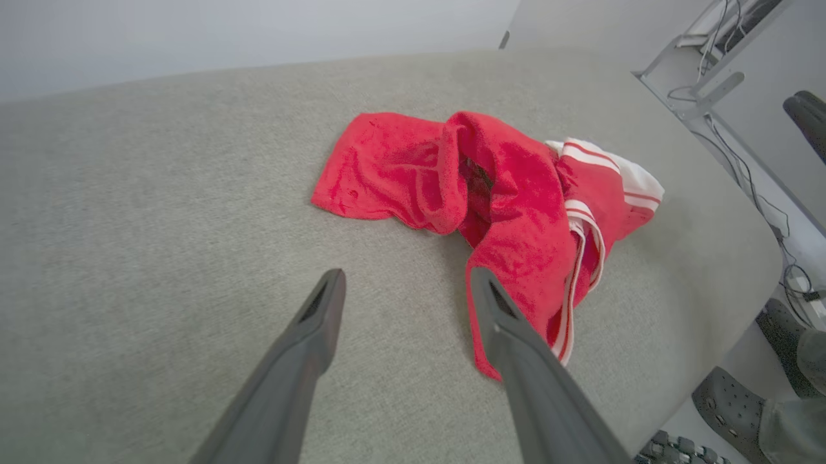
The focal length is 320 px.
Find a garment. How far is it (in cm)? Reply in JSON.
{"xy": [540, 202], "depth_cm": 22.6}
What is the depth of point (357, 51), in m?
0.546
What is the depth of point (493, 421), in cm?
21.9
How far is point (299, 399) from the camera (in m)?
0.067
